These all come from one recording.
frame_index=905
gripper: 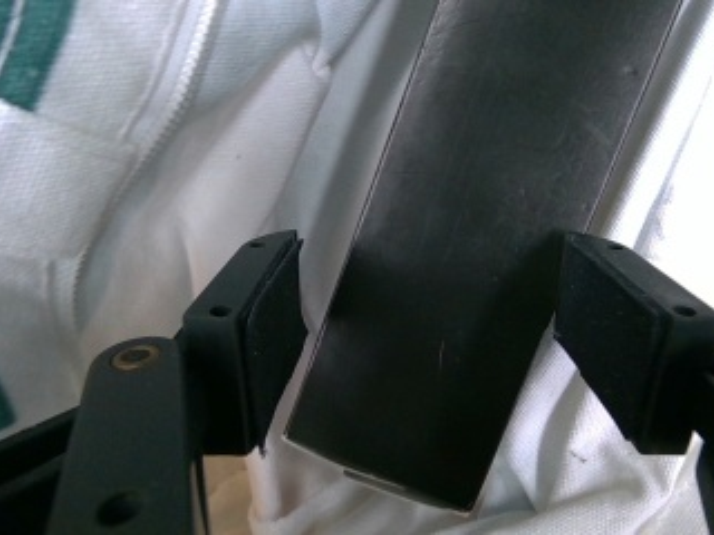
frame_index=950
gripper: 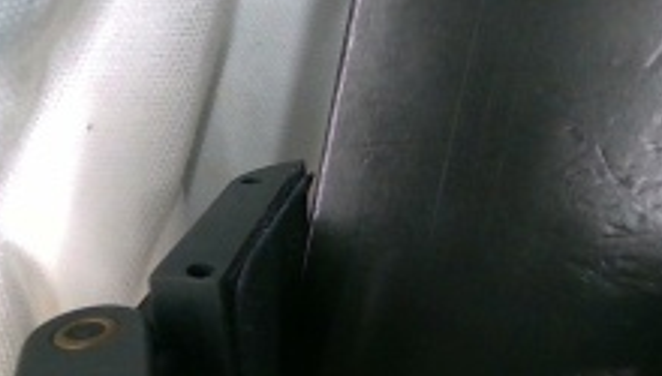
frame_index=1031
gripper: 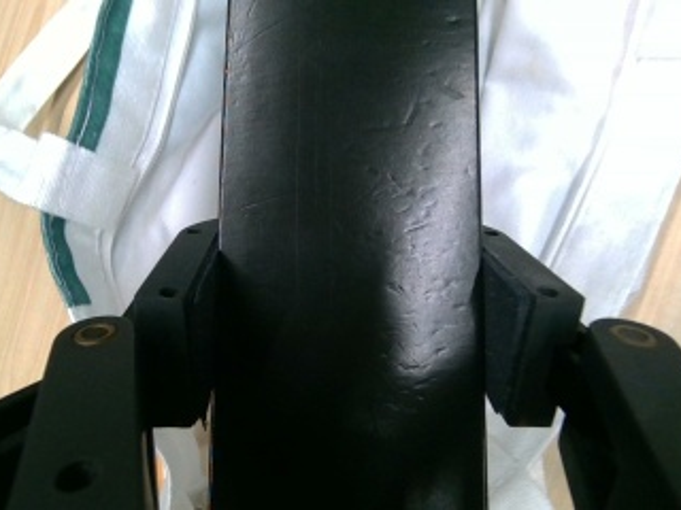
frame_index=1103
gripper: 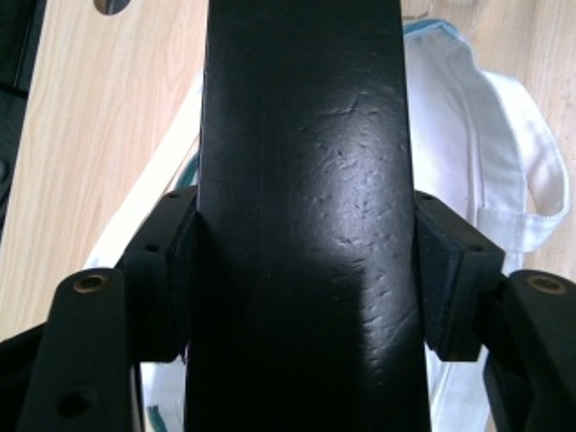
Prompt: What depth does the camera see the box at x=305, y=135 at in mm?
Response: 96 mm

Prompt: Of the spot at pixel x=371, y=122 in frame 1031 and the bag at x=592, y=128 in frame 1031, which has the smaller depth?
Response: The spot at pixel x=371, y=122 in frame 1031

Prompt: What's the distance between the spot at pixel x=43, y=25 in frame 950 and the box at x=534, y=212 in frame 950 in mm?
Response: 68 mm

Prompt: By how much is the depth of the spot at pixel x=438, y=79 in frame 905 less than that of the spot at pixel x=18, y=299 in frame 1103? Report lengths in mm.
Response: 276 mm

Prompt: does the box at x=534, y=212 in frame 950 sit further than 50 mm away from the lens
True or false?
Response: True

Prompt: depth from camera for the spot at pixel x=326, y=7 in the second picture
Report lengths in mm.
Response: 135 mm

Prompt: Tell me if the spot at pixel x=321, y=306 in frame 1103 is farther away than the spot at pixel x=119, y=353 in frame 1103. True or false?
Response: True

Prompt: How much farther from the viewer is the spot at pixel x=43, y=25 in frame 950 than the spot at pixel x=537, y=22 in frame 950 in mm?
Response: 23 mm

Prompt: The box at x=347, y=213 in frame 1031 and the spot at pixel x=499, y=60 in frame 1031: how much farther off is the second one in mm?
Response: 109 mm

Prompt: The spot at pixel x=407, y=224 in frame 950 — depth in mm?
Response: 78 mm

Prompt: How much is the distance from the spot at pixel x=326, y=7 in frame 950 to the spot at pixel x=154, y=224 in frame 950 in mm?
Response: 54 mm

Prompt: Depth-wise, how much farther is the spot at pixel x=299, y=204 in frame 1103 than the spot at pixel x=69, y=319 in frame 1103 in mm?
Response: 30 mm

